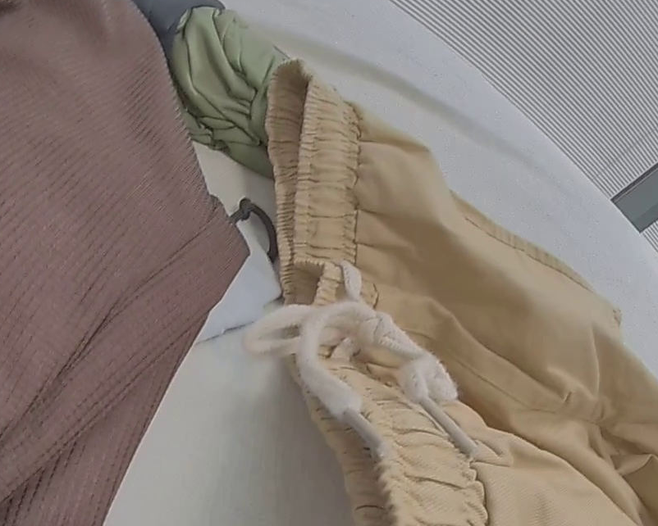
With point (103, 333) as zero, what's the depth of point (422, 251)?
That's about 2.4 inches.
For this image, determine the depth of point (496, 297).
Somewhere near 7.2 inches.
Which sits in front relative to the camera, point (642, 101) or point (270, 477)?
Point (270, 477) is the nearer one.
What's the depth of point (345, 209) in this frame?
7.7 inches from the camera.
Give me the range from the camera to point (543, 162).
Approximately 29.9 inches.
